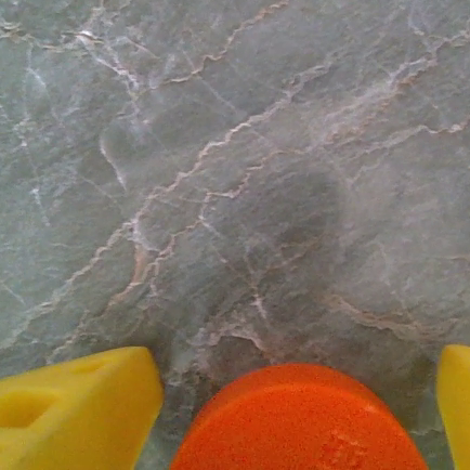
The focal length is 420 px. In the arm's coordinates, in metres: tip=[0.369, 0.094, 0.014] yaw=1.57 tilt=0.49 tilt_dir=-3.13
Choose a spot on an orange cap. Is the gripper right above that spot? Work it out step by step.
Orange cap: pixel (299, 421)
Going straight down, the gripper lands at: (292, 365)
Error right in the image ≈ 0.002 m
Error up in the image ≈ -0.003 m
Image right, in the arm's axes = (cos(yaw), sin(yaw)) = (cos(1.57), sin(1.57)) = (0.001, 1.000)
Image up, in the arm's axes = (-sin(yaw), cos(yaw)) = (-1.000, 0.001)
Move = error right · image right + error up · image up = 0.002 · (0.001, 1.000) + (-0.003) · (-1.000, 0.001) = (0.003, 0.002) m
Target = tip + move = (0.369, 0.094) + (0.003, 0.002) = (0.372, 0.096) m
Length of the move = √(0.003² + 0.002²) = 0.004 m
Lined up (within 0.02 m)? 0.004 < 0.02, so yes
